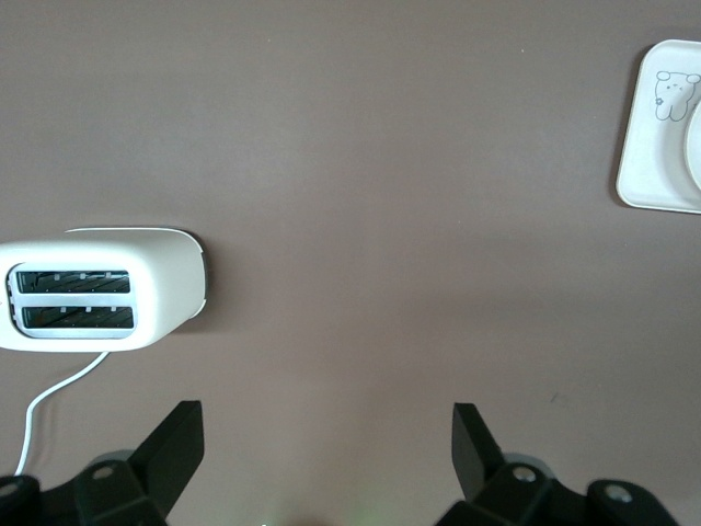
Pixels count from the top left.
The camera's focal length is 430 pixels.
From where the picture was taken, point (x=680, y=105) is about 0.580 meters away.
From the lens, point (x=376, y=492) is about 0.696 meters away.
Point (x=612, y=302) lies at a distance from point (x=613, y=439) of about 0.229 meters.
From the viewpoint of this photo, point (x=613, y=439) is 0.676 meters away.
